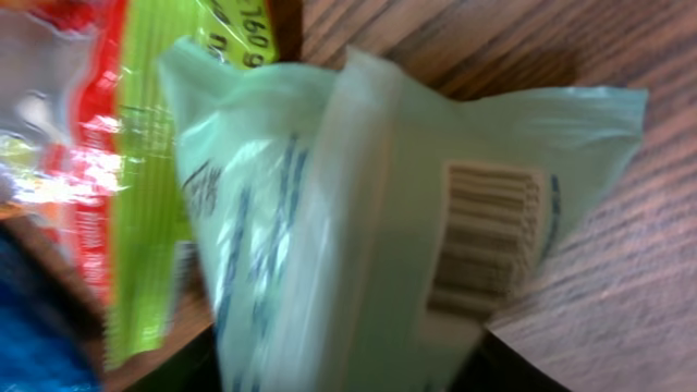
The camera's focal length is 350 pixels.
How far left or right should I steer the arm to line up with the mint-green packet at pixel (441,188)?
right: 16 mm
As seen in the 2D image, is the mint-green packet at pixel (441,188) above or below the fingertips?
above
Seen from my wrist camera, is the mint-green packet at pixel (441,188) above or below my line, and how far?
up: 48 mm
